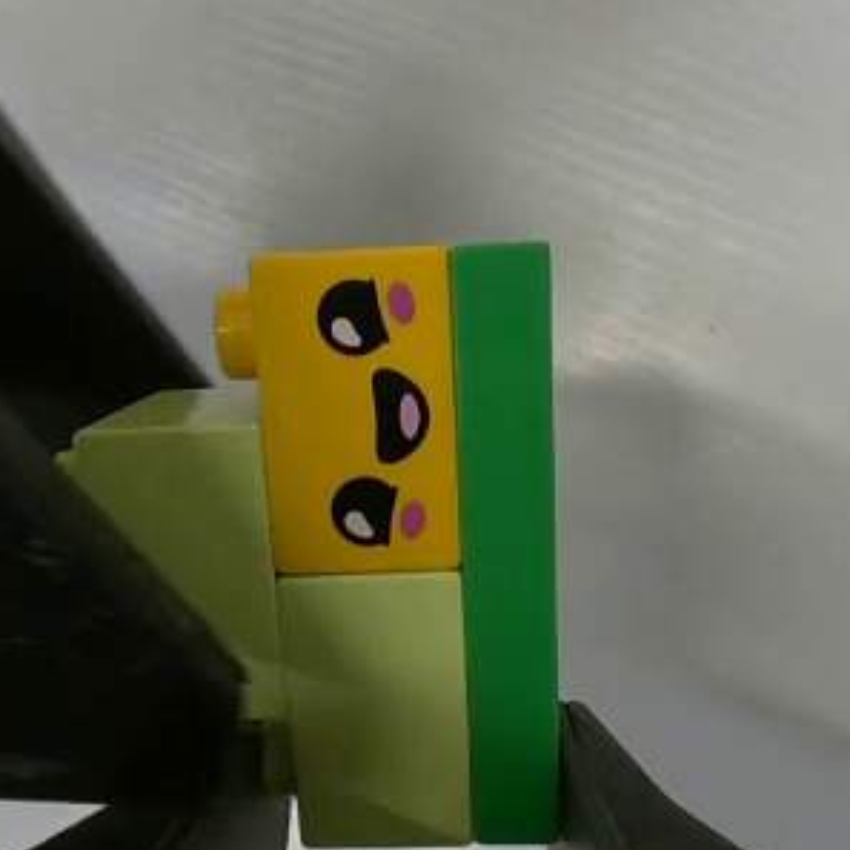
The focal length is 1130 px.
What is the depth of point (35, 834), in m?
0.257
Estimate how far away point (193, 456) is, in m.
0.112
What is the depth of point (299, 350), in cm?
10.8
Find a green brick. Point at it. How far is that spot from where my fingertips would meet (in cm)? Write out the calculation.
Where the fingertips would meet: at (416, 725), depth: about 14.9 cm
Green brick: at (502, 281), depth: about 10.6 cm
Forward = object depth - fingertip depth = 10.6 - 14.9 = -4.3 cm
Right of the fingertips: about 1.0 cm
Down from the fingertips: about -4.7 cm
Straight-line distance = sqrt(forward^2 + right^2 + down^2) = sqrt((-4.3)^2 + 1.0^2 + (-4.7)^2) = 6.4 cm
